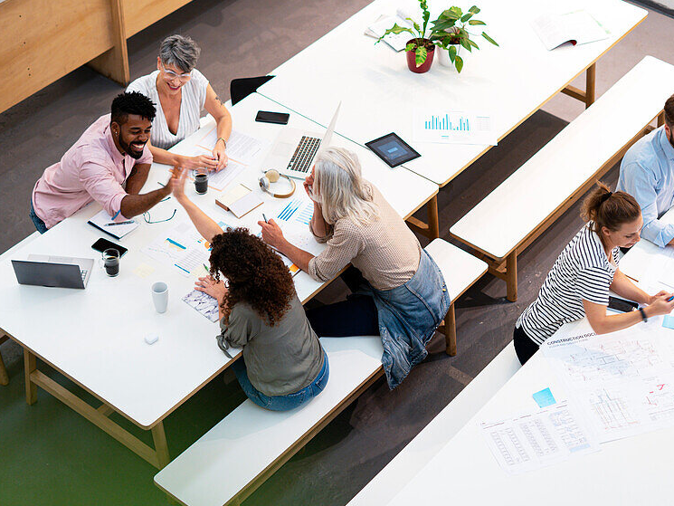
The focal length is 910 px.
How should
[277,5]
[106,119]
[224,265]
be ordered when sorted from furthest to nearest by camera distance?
[277,5] > [106,119] > [224,265]

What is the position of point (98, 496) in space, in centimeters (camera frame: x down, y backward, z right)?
(97, -365, -96)

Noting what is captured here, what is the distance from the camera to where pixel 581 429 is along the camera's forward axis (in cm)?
310

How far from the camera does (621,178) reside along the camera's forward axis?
13.0 feet

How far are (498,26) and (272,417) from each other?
8.47ft

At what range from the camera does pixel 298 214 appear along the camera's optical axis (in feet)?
12.6

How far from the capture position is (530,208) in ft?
14.0

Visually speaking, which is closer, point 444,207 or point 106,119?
point 106,119

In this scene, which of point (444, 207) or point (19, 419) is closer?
point (19, 419)

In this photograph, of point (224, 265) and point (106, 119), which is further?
point (106, 119)

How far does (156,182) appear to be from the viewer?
3918 mm

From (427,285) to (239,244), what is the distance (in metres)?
0.96

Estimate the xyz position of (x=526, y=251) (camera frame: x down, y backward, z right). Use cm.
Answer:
(-1, -475, 99)

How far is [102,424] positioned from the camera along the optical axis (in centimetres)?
371

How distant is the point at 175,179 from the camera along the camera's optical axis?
12.4 feet

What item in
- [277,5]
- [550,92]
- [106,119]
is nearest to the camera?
[106,119]

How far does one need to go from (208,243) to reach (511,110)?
5.47 feet

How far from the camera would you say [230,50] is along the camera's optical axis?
5825 mm

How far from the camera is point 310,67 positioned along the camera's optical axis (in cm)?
459

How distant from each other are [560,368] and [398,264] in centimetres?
75

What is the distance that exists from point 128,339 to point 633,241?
74.5 inches

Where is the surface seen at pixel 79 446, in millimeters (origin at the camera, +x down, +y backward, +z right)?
(813, -3835, -1084)

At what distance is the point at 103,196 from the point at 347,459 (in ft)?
4.86
